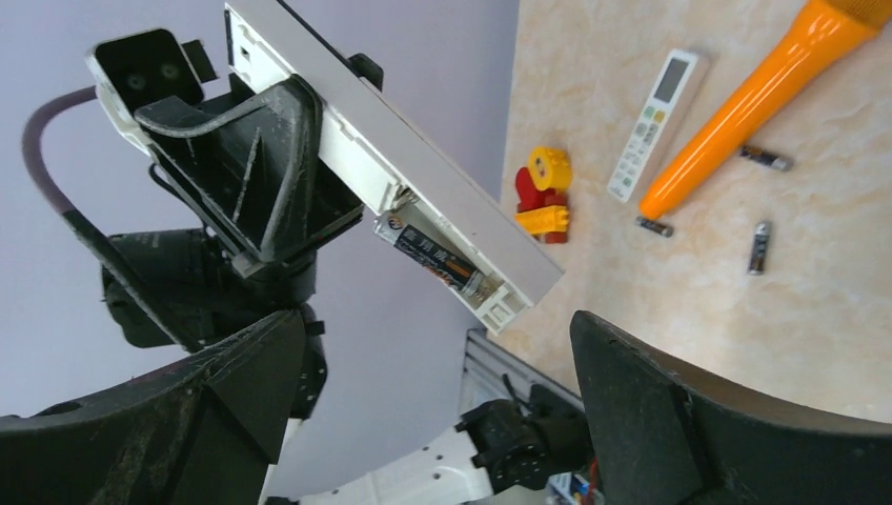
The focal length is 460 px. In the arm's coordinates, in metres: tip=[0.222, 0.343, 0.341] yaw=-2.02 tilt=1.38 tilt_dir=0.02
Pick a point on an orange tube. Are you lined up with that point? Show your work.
Orange tube: at (831, 28)
Going straight down, the gripper lands at: (482, 319)
Gap right in the image: about 0.004 m
Gap up in the image: about 0.192 m
Image right, in the arm's axes = (cos(yaw), sin(yaw)) = (cos(-2.02), sin(-2.02)) = (-0.434, -0.901)
Image up, in the arm's axes = (-sin(yaw), cos(yaw)) = (0.901, -0.434)
Move = gap right * image right + gap up * image up = 0.004 * (-0.434, -0.901) + 0.192 * (0.901, -0.434) = (0.171, -0.087) m
Target = tip + move = (0.222, 0.343) + (0.171, -0.087) = (0.393, 0.256) m
Length of the move = sqrt(0.171^2 + (-0.087)^2) = 0.192 m
Lined up (within 0.02 m)? 0.192 >= 0.02, so no
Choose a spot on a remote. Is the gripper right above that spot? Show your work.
Remote: at (686, 65)
Going straight down, the gripper lands at: (482, 319)
Gap right in the image: about -0.110 m (as if seen from straight overhead; perspective puts the point's pixel right of the landing spot)
Gap up in the image: about 0.242 m
Image right, in the arm's axes = (cos(yaw), sin(yaw)) = (cos(-2.02), sin(-2.02)) = (-0.434, -0.901)
Image up, in the arm's axes = (-sin(yaw), cos(yaw)) = (0.901, -0.434)
Move = gap right * image right + gap up * image up = -0.110 * (-0.434, -0.901) + 0.242 * (0.901, -0.434) = (0.266, -0.006) m
Target = tip + move = (0.222, 0.343) + (0.266, -0.006) = (0.488, 0.337) m
Length of the move = sqrt(0.266^2 + (-0.006)^2) = 0.266 m
Lined up (within 0.02 m)? 0.266 >= 0.02, so no
